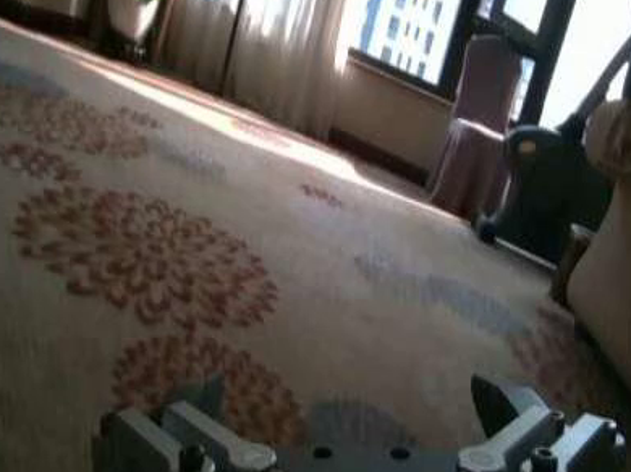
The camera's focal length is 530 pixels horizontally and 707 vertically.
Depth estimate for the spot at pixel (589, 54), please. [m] 3.528 meters
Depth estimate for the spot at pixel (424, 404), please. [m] 1.041 meters
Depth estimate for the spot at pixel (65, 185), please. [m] 1.289 meters
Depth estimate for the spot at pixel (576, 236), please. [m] 2.125 meters
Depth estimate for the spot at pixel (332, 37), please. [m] 3.615 meters
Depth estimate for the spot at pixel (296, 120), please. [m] 3.697 meters
